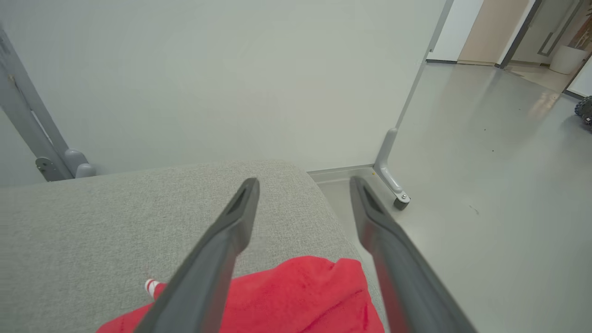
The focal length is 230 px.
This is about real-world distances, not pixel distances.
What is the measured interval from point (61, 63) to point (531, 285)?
1.489 metres

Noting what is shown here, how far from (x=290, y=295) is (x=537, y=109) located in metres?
3.146

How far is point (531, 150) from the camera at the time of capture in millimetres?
1522

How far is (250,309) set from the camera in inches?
6.89

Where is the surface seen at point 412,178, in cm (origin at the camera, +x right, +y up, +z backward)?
(58.9, -6.9, -114.4)

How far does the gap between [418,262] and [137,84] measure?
0.626 meters

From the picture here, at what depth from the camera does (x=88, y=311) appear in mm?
188

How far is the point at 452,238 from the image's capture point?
2.893ft

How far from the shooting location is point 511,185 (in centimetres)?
120.5

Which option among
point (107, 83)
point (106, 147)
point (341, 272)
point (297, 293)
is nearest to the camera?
point (297, 293)

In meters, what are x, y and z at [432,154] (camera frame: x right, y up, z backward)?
(0.818, 0.065, -1.348)

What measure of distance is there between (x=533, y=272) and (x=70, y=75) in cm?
151.0

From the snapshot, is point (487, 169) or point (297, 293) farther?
point (487, 169)

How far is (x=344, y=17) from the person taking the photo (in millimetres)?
557

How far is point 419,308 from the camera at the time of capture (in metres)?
0.054

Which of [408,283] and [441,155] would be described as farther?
[441,155]

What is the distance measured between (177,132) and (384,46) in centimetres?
61.3

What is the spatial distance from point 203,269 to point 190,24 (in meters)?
0.556

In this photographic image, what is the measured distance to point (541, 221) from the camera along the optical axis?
1.002 m

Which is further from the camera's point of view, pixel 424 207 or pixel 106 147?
pixel 424 207

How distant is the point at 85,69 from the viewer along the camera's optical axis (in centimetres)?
45.6

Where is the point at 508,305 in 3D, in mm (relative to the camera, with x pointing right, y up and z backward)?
(691, -455, -696)

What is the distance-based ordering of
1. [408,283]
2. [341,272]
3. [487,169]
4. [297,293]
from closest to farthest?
[408,283]
[297,293]
[341,272]
[487,169]
